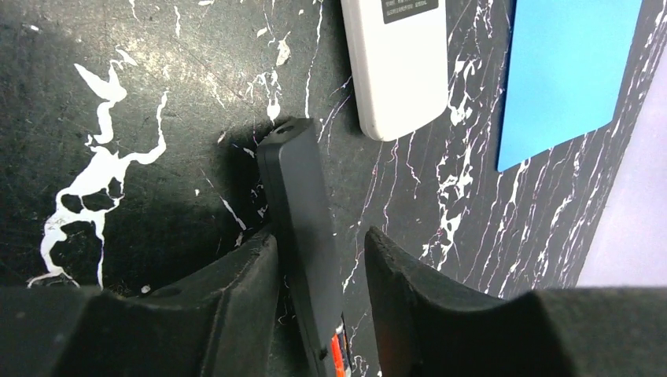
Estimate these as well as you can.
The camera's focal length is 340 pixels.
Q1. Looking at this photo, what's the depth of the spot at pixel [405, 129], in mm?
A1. 163 millimetres from the camera.

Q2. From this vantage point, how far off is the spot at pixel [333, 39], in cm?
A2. About 14.4 centimetres.

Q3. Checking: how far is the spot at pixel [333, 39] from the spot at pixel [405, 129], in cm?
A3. Estimated: 5.3 centimetres.

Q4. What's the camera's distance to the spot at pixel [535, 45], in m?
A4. It's roughly 0.253 metres from the lens.

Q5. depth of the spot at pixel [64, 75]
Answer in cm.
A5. Maybe 9.2 centimetres.

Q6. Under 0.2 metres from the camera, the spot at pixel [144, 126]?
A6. Yes

